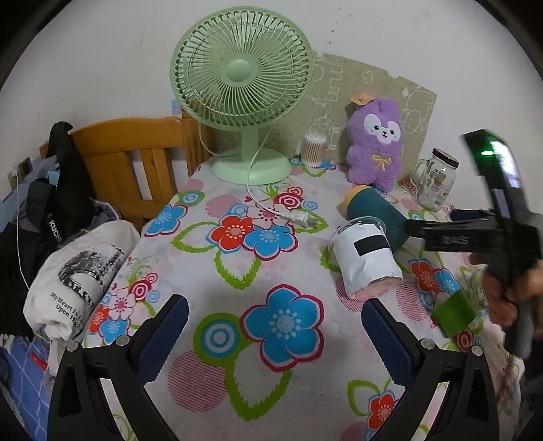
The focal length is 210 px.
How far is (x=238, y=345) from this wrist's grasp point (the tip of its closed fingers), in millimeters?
89

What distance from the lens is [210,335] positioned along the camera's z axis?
0.181 metres

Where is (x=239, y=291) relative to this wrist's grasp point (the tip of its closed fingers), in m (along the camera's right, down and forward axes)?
(-0.037, 0.026, 0.091)

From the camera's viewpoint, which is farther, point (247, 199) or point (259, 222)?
point (247, 199)

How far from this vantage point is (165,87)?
1.290 feet

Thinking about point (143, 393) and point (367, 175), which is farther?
point (367, 175)

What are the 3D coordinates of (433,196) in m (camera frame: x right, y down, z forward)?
(0.368, -0.091, 0.370)

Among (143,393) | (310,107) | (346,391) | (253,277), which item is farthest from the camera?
(310,107)

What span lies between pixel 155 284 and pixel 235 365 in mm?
131

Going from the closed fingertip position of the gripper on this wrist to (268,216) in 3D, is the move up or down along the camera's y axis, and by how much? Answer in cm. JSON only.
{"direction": "up", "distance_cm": 6.4}

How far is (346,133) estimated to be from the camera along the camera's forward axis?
45.3 cm

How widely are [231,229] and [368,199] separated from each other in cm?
20.9

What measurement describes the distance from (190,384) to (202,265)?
14.1cm

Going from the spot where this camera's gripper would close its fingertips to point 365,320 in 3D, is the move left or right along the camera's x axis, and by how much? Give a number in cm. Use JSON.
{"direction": "right", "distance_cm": 5.3}

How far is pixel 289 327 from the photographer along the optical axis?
19.6 cm

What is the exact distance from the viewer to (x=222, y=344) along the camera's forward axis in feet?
0.576

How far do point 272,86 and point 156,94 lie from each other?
39.4cm

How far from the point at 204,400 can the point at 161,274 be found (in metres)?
0.154

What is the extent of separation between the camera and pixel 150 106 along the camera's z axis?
42.6 centimetres

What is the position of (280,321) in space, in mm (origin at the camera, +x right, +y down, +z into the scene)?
(7, 86, 200)

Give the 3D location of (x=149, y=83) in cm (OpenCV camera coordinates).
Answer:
(-33.9, -41.8, 37.9)

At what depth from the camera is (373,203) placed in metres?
0.287

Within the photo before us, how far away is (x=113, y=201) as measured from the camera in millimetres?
626

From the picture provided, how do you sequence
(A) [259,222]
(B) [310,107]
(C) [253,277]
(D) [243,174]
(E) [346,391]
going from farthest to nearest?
1. (B) [310,107]
2. (D) [243,174]
3. (A) [259,222]
4. (C) [253,277]
5. (E) [346,391]

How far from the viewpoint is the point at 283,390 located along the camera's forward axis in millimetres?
147

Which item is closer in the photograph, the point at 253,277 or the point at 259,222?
the point at 253,277

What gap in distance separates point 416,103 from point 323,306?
21.05 inches
